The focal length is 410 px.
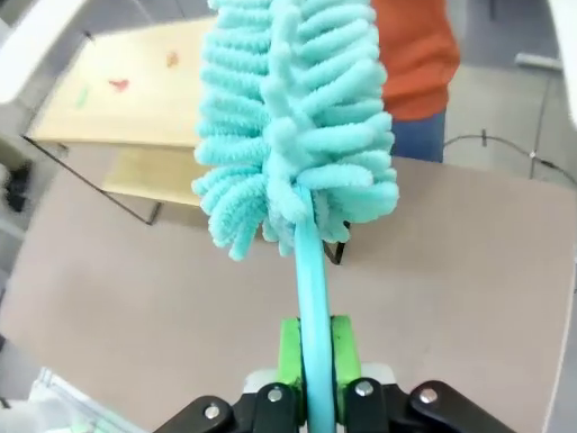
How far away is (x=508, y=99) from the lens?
160.0 centimetres

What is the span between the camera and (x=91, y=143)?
45.5 centimetres

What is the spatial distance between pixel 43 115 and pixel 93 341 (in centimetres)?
45.8

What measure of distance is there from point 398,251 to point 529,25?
6.117ft

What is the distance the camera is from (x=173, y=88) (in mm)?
433

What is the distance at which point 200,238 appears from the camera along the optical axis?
2.481ft

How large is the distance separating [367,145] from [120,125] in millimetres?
381

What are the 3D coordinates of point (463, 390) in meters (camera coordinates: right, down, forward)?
(0.254, 0.244, 0.512)

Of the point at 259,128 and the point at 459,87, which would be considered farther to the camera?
the point at 459,87

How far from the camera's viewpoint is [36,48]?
1.511m

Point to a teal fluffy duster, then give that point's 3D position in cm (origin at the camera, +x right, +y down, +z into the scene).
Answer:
[294,99], at (0.2, -4.0, 13.7)

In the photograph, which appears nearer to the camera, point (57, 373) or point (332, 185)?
point (332, 185)

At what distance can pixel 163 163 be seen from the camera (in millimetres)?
641

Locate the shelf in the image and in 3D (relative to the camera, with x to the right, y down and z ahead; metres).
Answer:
[131,77], at (-0.198, -0.180, 0.476)

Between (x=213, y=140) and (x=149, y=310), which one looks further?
(x=149, y=310)

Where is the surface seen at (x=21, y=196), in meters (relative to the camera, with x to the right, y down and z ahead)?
(-1.656, -0.142, 2.181)

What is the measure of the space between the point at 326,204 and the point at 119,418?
87.7 cm

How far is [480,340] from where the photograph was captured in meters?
0.533

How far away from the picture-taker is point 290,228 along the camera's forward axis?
0.147 meters
